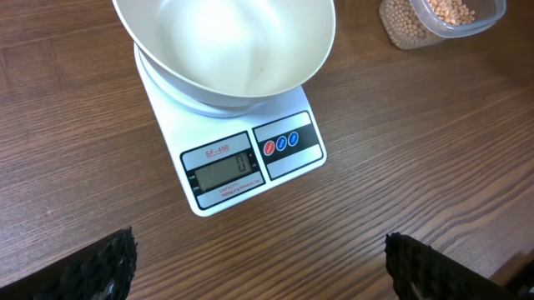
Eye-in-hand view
1. If I'm the end effector, what's the offset to the white bowl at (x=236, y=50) from my fingertips (m)? No need to be exact. Reply in plain English.
0.03 m to the left, 0.04 m up and 0.21 m forward in the gripper frame.
2. How distant is the scale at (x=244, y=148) from the gripper fingertips (m)? No need to be exact. Reply in plain English.
Distance is 0.17 m.
